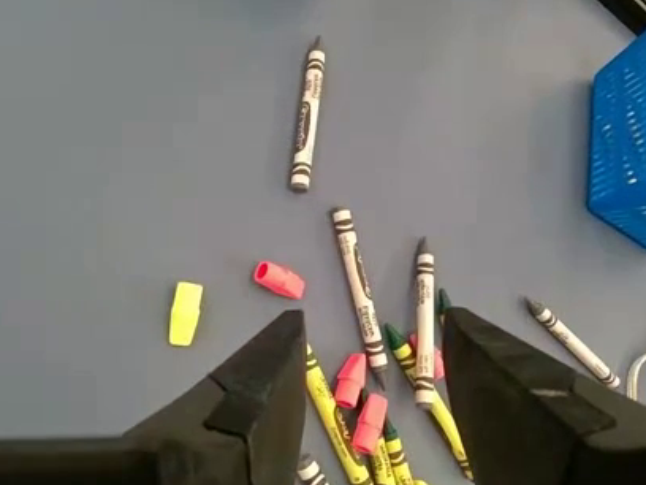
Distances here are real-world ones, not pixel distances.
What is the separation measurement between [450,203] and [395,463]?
0.145m

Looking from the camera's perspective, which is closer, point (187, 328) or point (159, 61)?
point (187, 328)

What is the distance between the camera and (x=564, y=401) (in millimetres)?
66

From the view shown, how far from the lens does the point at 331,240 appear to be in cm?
25.2

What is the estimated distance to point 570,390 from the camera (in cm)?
6.9

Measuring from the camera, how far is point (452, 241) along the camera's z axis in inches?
11.46

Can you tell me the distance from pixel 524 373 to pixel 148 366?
158mm

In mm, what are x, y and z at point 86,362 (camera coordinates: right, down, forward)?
(-86, 44, 187)

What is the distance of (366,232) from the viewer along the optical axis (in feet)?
0.865

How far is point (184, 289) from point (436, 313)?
0.135 m

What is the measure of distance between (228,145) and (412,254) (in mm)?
110

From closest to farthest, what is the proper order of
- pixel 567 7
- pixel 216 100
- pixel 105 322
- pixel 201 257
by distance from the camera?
pixel 105 322 < pixel 201 257 < pixel 216 100 < pixel 567 7

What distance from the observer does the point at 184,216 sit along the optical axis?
219 mm

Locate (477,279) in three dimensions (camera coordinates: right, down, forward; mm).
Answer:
(88, 21, 294)

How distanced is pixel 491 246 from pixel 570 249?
7.5 cm

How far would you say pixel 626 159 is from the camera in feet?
1.122

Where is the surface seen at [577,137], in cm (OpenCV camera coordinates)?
(18.7, -7.7, 37.9)

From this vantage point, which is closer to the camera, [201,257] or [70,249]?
[70,249]

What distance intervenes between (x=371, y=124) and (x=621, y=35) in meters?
0.314

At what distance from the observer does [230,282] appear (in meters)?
0.221

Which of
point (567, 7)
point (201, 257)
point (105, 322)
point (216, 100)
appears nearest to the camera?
point (105, 322)

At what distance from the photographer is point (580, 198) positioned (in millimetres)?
363

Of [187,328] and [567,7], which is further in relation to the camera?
[567,7]
